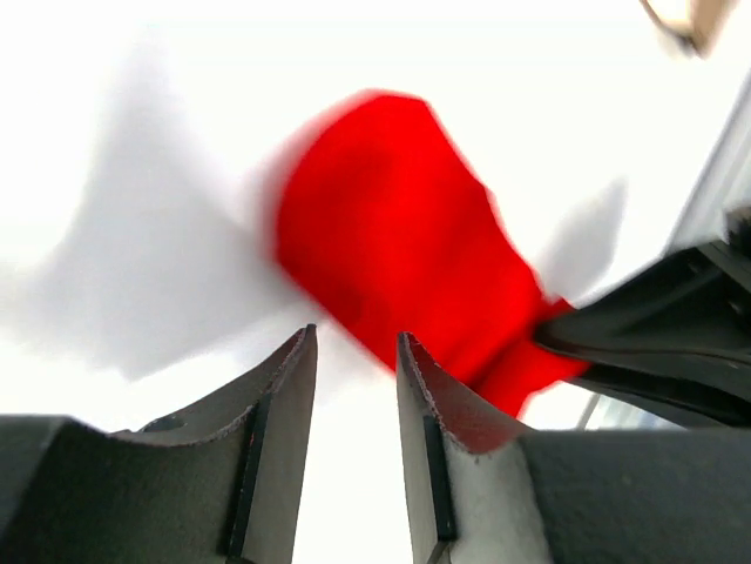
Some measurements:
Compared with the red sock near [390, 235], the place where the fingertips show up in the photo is lower.
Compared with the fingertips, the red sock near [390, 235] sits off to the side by 1.1 cm right.
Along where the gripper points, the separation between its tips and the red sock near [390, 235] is 4.0 cm.
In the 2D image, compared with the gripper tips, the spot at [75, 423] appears lower.
